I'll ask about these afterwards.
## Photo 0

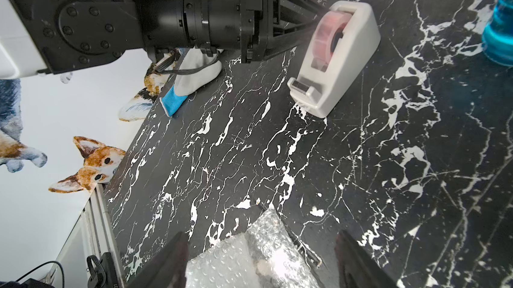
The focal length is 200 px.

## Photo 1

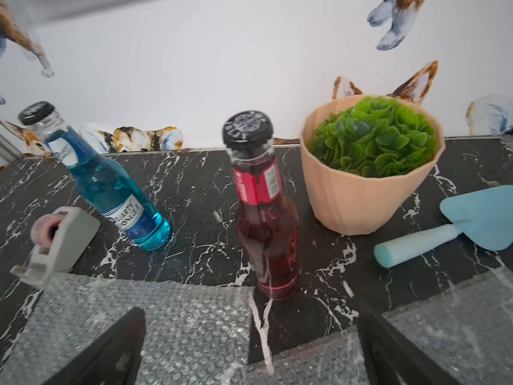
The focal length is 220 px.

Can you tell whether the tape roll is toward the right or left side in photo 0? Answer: Right.
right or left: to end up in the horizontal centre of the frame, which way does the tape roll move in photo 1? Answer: Right.
